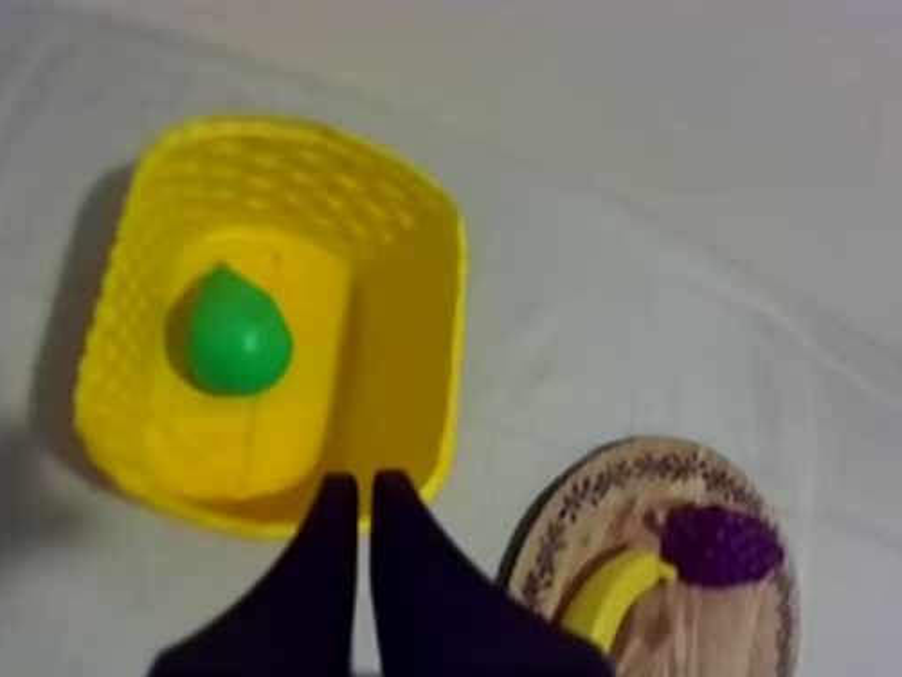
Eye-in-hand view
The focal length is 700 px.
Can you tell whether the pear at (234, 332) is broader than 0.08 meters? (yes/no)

No.

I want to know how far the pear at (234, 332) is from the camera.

About 40.1 centimeters.

